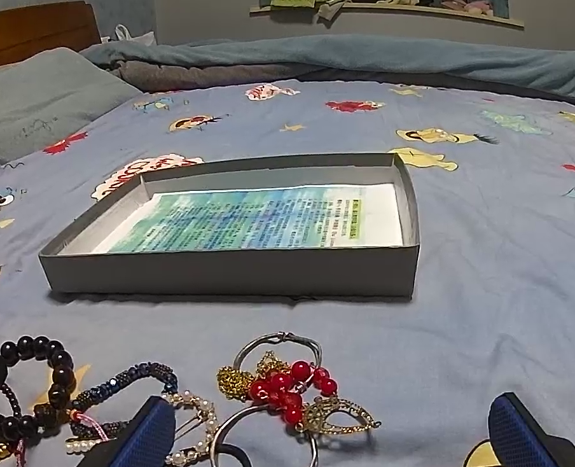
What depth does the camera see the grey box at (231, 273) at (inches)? The photo places the grey box at (231, 273) at a depth of 9.7 inches.
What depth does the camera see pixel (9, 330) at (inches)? The photo places pixel (9, 330) at a depth of 9.8 inches.
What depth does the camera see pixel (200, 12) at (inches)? The photo places pixel (200, 12) at a depth of 86.8 inches.
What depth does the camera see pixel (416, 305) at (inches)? The photo places pixel (416, 305) at a depth of 8.9 inches.
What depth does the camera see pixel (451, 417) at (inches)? The photo places pixel (451, 417) at a depth of 5.7 inches.
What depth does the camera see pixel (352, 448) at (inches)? The photo places pixel (352, 448) at a depth of 5.7 inches.
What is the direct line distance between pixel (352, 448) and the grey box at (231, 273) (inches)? The vector from pixel (352, 448) to the grey box at (231, 273) has a length of 5.4 inches.
